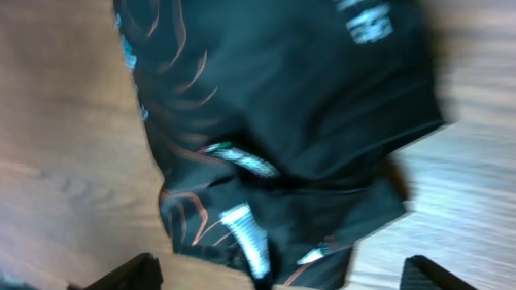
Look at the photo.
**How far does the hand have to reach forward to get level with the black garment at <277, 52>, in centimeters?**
7.0

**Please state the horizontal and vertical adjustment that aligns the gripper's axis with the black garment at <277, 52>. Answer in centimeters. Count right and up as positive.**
(-0.1, 5.0)

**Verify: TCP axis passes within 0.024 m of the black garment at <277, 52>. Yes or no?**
No.

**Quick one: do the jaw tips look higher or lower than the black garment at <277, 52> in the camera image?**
Lower.

